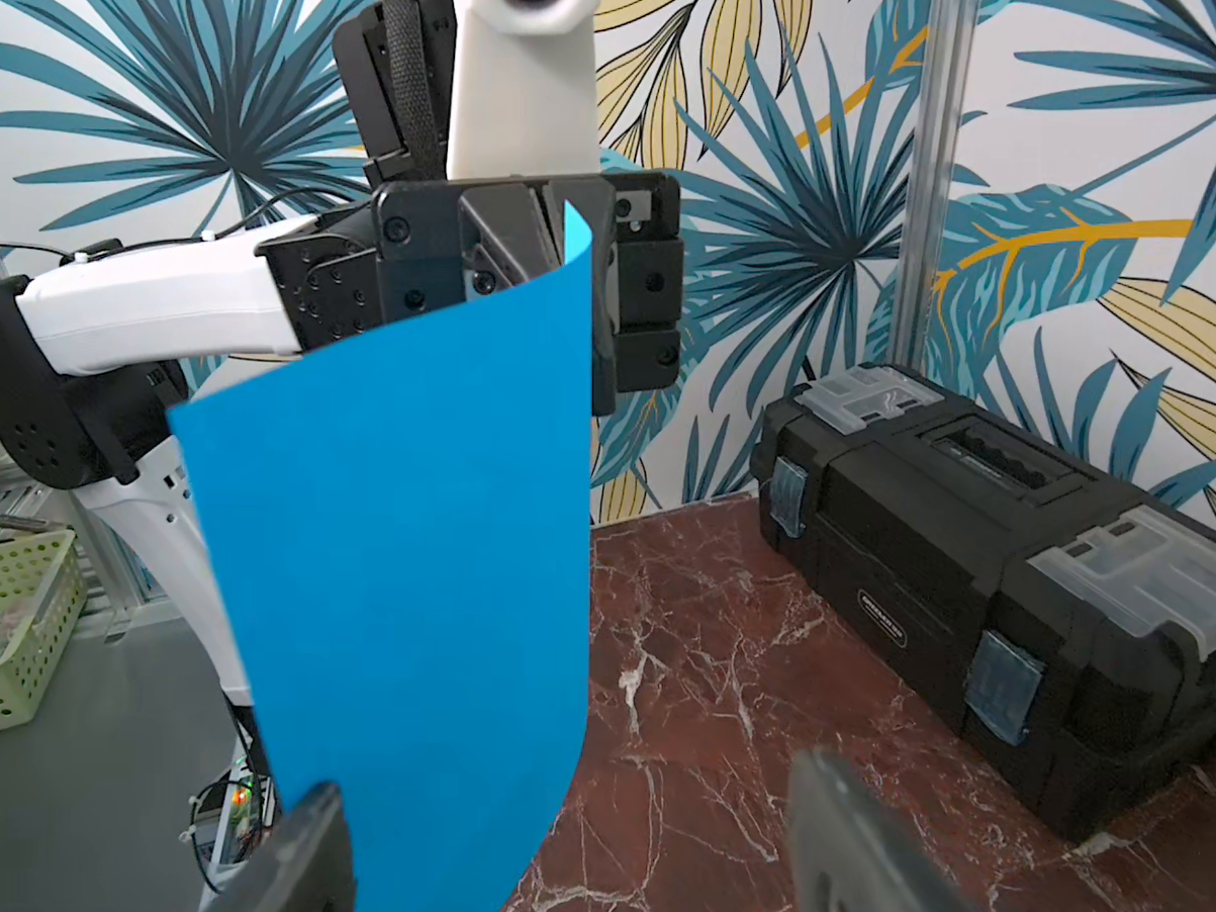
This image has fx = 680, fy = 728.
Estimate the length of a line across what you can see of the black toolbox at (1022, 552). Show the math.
Real size ≈ 23.7 cm
Edge pixels: (899, 674), (1102, 473)
Size in the image = √((1102 - 899)² + (674 - 473)²) = 286 px
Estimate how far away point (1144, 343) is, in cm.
61.6
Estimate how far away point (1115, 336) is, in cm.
64.4
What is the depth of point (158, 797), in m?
0.616
